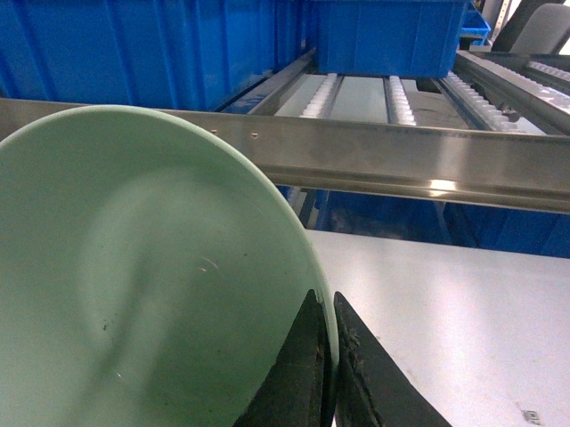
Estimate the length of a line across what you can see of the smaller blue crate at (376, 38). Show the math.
Actual size ~ 32.2 cm
Edges: (318, 38), (459, 38)
Apparent size = 459 - 318 = 141 px
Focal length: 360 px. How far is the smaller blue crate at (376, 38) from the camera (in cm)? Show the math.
Depth = focal length * actual size / apparent size = 360 * 32.2 / 141 = 82.2 cm
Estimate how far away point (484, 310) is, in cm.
45.5
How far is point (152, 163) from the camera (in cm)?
11.0
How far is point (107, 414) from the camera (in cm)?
13.2
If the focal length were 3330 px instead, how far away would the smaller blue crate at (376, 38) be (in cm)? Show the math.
Depth = focal length * actual size / apparent size = 3330 * 32.2 / 141 = 760.5 cm
